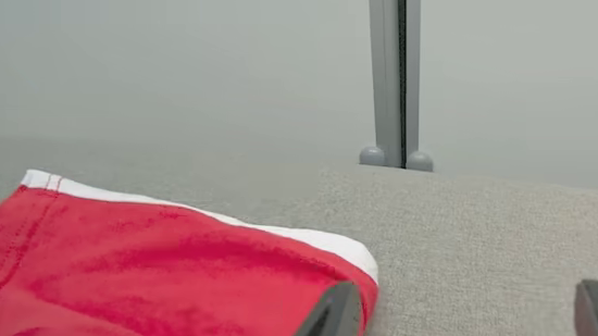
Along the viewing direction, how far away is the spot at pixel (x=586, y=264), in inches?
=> 12 in, roughly.
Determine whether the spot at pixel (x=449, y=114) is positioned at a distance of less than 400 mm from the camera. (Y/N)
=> N
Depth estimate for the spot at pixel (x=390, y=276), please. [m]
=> It's roughly 0.30 m from the lens.
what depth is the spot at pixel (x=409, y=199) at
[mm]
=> Roughly 392 mm from the viewpoint.
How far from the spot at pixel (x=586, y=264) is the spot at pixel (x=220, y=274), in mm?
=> They're about 210 mm apart.
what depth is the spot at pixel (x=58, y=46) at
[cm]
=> Around 93 cm.
